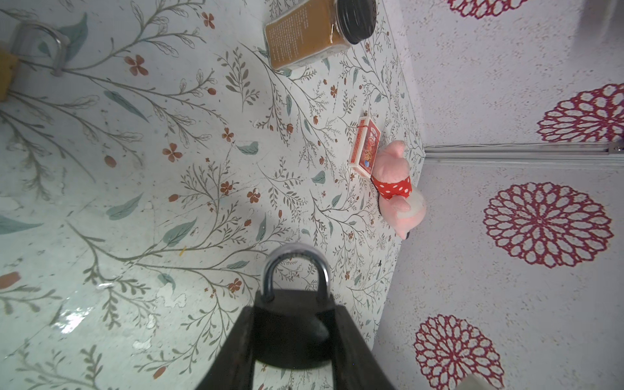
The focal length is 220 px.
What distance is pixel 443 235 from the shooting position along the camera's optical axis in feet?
2.103

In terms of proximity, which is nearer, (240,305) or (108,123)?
(108,123)

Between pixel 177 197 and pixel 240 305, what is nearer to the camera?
pixel 177 197

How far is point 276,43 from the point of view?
0.226m

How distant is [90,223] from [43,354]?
8.4cm

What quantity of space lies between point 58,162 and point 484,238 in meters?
0.808

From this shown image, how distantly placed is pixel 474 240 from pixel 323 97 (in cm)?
58.6

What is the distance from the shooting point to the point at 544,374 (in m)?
0.436

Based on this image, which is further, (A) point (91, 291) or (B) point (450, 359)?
(B) point (450, 359)

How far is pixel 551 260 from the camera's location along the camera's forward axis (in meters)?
0.496

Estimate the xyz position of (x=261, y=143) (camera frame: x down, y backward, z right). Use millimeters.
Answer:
(-53, -249, -37)

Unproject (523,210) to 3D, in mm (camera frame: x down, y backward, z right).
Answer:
(41, -560, 592)

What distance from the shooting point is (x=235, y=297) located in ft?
0.811

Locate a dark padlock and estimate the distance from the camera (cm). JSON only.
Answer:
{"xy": [286, 324], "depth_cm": 7.8}

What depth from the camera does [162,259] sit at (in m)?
0.189

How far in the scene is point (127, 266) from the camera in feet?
0.565

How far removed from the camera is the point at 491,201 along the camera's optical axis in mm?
607

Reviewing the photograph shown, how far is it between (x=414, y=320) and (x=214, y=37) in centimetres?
72.7
